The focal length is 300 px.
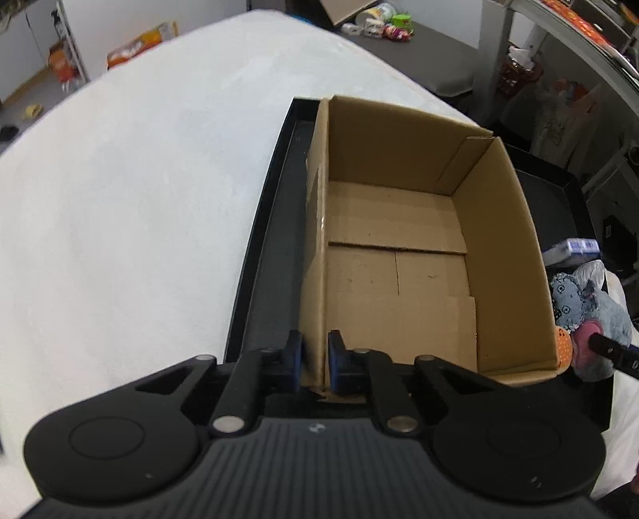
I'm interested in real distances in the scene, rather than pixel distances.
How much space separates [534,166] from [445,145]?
8.02 inches

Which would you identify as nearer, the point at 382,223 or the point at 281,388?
the point at 281,388

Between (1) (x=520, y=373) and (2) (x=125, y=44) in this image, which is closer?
(1) (x=520, y=373)

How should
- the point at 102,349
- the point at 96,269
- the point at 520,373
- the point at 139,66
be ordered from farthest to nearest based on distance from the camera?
the point at 139,66 > the point at 96,269 > the point at 102,349 > the point at 520,373

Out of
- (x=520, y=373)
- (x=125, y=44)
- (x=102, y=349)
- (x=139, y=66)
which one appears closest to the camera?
(x=520, y=373)

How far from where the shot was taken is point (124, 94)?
1.107 ft

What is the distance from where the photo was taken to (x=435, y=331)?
215mm

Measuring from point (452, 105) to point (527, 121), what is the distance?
0.380 metres

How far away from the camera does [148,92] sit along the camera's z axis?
0.337m

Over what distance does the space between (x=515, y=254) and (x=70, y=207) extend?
0.432 m

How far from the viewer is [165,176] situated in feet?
0.884

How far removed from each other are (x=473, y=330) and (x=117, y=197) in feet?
1.194

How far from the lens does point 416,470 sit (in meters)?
0.044

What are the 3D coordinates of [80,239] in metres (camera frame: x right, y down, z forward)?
(-0.242, -0.028, 0.236)

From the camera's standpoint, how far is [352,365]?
0.100m

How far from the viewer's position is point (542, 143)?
48.4cm

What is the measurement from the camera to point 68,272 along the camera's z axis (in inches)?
8.68

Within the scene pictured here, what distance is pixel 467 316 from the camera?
0.222 meters

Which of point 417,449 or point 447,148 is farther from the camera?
point 447,148

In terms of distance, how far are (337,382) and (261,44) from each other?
521 mm

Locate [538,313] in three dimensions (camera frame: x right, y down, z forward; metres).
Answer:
(0.140, 0.029, 0.148)

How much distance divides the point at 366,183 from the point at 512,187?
0.428 feet

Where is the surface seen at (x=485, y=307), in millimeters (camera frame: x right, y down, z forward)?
(135, 33, 209)
